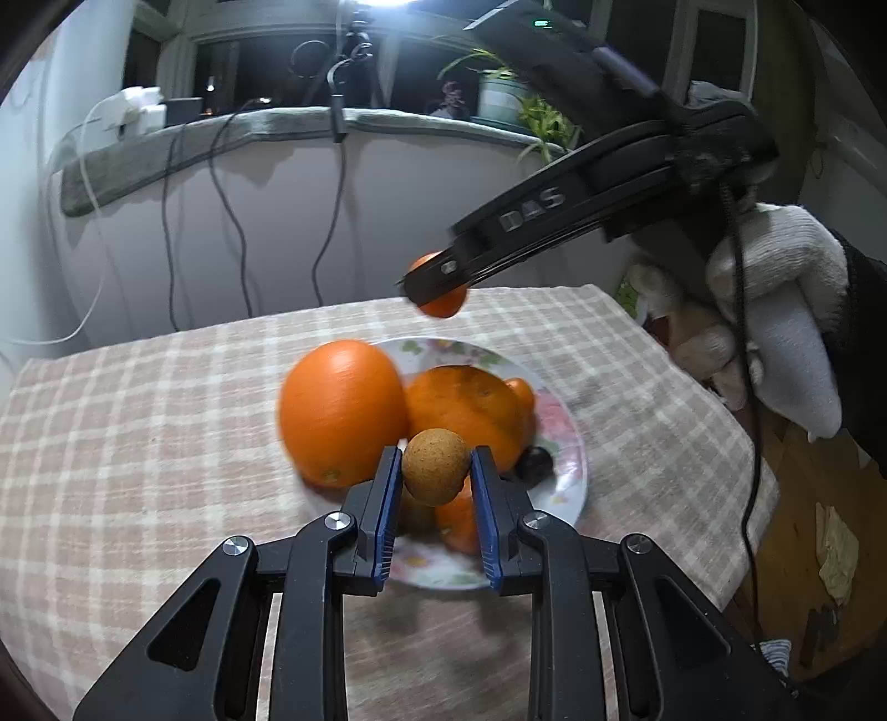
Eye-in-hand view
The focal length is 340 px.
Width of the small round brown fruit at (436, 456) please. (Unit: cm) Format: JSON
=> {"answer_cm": 2.4}
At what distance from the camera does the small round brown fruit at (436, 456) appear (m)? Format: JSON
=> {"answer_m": 0.120}
